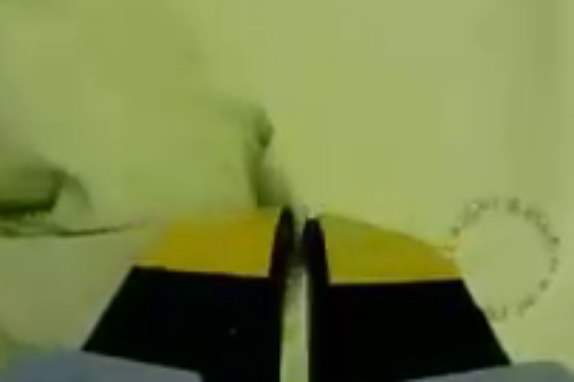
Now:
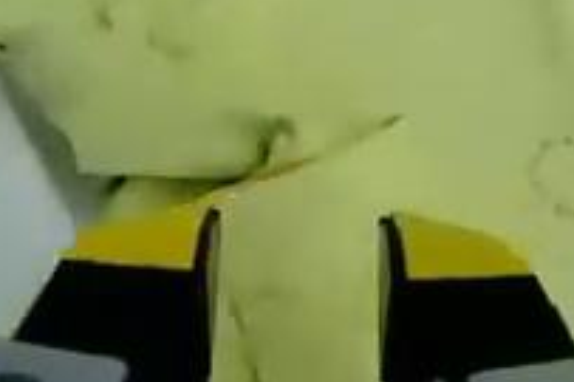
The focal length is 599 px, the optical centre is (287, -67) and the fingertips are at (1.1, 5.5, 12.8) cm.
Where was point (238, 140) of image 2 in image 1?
[25, 143]
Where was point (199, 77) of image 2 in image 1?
[10, 33]
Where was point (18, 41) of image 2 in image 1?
out of view
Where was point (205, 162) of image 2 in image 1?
out of view
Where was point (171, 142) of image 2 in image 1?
out of view
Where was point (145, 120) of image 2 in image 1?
out of view
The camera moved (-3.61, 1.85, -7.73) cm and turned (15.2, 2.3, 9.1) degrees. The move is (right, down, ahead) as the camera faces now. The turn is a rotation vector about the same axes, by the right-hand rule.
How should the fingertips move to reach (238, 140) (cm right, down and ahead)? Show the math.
Match in image 1: (25, 143)
Lens distortion: significant, but it mostly cancels in the depth
With the camera's turn undone = (25, 143) rotated by (-15.2, -2.3, -9.1) degrees = (9, 402)
Shift in y = 402 - 140 = 262 px
Pixels from centre = 402 - (-67) = 469 px
Depth = (focal length * move down - pixels from centre * move ahead) / shift = (599 * 1.85 - 469 * (-7.73)) / 262 = (1108.15 - (-3625.37)) / 262 = 4733.52 / 262 = 18.1 cm
Right of the camera ≈ -1.5 cm
Down from the camera ≈ 6.5 cm
From the fingertips = (right, down, depth) - fingertips = (-1.5, 6.5, 18.1) - (1.1, 5.5, 12.8) = (-2.6, 1.0, 5.3) cm
Is that point where the fingertips would close? no
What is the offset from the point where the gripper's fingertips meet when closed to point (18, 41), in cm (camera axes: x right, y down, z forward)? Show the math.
Match in image 1: out of view, so can't triangulate
Estimated depth ≈ 18.4 cm
Right of the camera ≈ -9.0 cm
Down from the camera ≈ 3.6 cm
From the fingertips = (right, down, depth) - fingertips = (-9.0, 3.6, 18.4) - (1.1, 5.5, 12.8) = (-10.1, -1.9, 5.6) cm
Is that point where the fingertips would close? no
